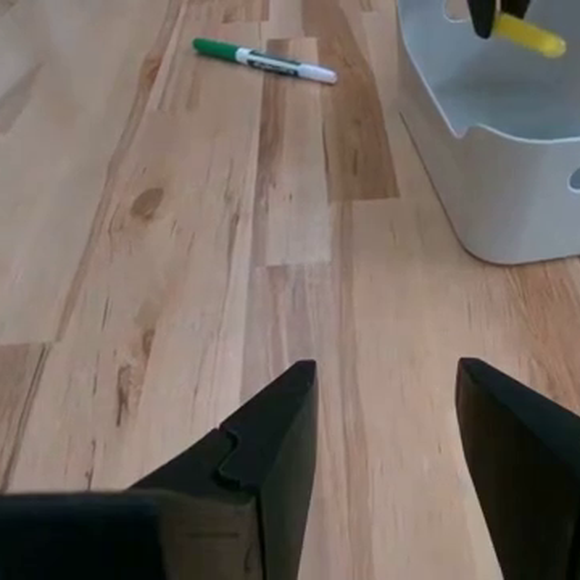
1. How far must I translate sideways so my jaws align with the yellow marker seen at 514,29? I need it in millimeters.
Laterally, the yellow marker seen at 514,29 lies away from the gripper tips by 83 millimeters to the right.
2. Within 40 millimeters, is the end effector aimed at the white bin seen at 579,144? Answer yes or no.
no
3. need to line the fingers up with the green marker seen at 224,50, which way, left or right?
The green marker seen at 224,50 is positioned to the gripper's left.
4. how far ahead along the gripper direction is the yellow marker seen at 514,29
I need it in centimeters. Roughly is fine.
The along-axis distance from the fingertips to the yellow marker seen at 514,29 works out to 22 centimeters.
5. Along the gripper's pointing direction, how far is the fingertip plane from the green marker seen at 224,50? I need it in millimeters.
The axial distance from the jaws to the green marker seen at 224,50 is 379 millimeters.
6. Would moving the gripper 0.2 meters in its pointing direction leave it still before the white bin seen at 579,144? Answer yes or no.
no
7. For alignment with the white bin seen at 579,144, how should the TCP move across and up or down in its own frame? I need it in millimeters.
To line the gripper up with the white bin seen at 579,144 in its own frame, it should move 85 millimeters to the right and 38 millimeters up.
